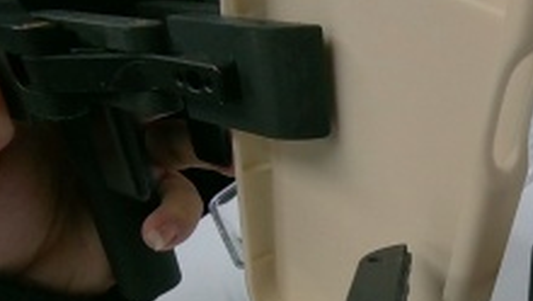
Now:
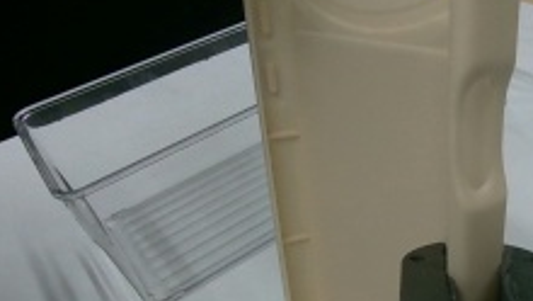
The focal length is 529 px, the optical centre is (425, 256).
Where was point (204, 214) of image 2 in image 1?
hidden
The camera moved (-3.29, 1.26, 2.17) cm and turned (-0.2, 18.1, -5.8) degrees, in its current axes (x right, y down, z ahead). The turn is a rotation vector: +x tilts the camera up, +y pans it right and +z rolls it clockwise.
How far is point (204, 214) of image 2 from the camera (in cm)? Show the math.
In image 1: hidden, so can't triangulate
Depth: about 30.1 cm
